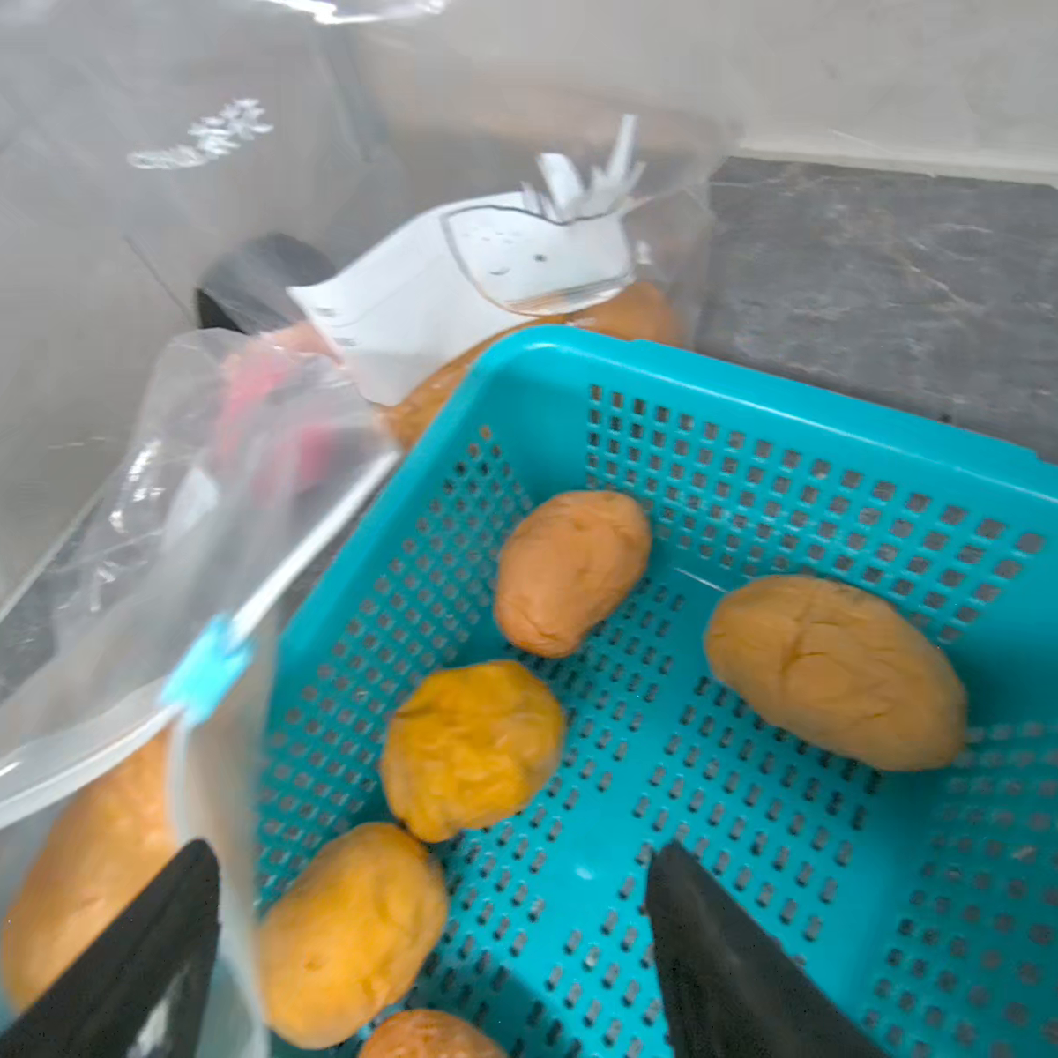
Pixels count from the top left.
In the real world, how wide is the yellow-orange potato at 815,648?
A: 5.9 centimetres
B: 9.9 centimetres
A
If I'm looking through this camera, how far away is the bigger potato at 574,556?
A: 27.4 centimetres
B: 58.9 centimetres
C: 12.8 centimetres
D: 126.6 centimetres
A
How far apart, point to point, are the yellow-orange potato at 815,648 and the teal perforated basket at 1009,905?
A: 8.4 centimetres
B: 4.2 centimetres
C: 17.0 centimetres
A
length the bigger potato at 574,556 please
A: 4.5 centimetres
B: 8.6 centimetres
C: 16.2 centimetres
B
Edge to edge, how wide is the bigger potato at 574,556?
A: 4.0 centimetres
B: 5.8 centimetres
B
